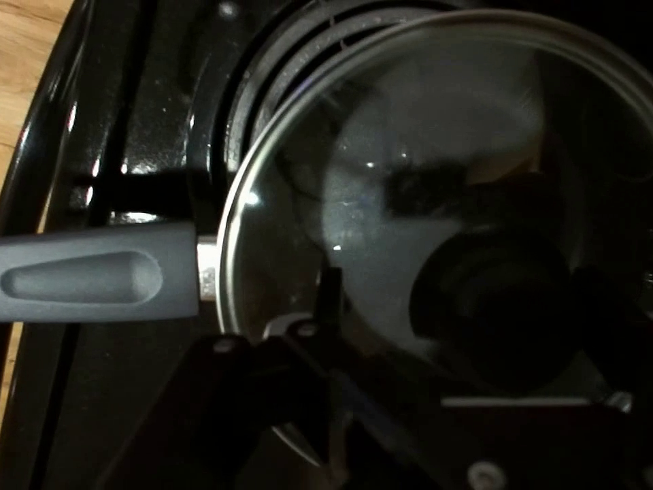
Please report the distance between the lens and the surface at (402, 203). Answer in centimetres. 17.8 cm
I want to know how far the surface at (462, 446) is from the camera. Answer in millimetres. 73 mm
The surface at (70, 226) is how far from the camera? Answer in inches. 10.9 in
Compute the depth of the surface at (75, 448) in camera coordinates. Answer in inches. 12.3 in
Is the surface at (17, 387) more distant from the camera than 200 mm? yes
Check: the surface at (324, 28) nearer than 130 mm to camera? no
